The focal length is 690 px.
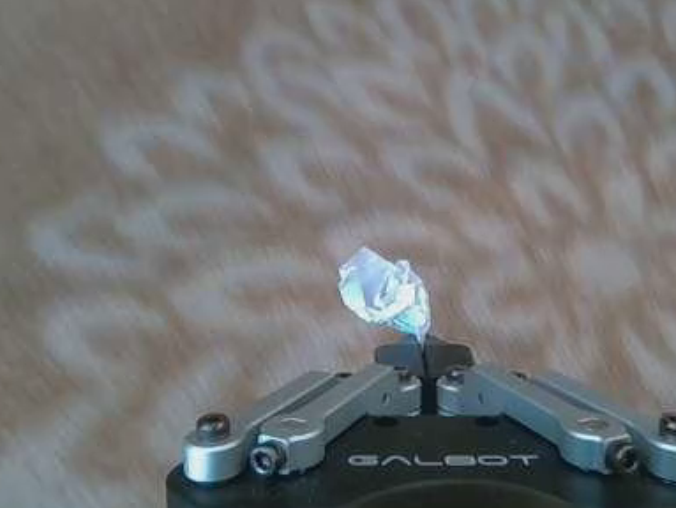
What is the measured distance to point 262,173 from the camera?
0.31 metres

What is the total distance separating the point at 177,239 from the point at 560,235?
162 mm

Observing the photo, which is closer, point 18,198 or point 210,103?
point 18,198

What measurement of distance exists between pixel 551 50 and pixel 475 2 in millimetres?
58

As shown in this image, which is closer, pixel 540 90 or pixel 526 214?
pixel 526 214

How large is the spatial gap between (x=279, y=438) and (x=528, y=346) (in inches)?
6.16

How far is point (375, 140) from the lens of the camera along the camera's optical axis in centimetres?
32.6

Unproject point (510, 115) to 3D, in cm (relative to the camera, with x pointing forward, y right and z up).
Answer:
(33.8, 8.7, 7.0)

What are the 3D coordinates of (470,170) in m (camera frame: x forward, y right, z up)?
(0.315, 0.061, 0.039)

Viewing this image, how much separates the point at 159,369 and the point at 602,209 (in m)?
0.20

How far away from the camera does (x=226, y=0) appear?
39.1 cm

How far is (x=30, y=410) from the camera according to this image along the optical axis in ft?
0.81

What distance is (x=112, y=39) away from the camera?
1.205 ft

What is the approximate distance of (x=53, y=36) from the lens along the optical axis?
1.207 ft

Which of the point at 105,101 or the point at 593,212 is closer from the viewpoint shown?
the point at 593,212

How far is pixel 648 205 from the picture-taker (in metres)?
0.30

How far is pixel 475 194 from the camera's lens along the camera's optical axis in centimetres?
30.7

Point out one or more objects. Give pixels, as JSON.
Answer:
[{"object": "trash", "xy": [385, 291]}]
